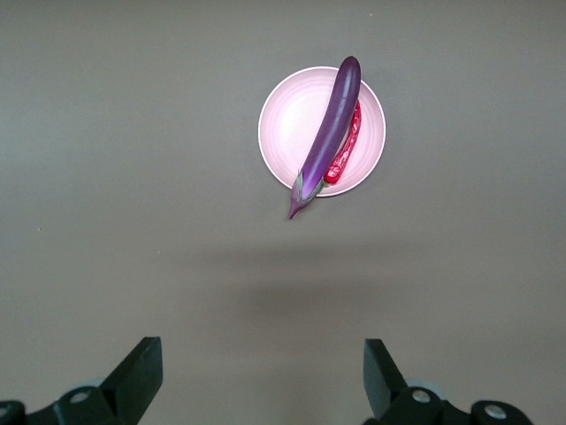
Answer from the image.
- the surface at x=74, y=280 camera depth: 24.1 inches.
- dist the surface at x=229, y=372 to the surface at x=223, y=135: 16.4 inches.
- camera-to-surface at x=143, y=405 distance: 5.2 inches.
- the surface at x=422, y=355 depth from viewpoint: 23.0 inches.
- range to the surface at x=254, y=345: 23.8 inches.
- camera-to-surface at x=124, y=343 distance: 24.5 inches.
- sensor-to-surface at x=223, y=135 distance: 22.2 inches.
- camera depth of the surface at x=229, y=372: 24.2 inches.
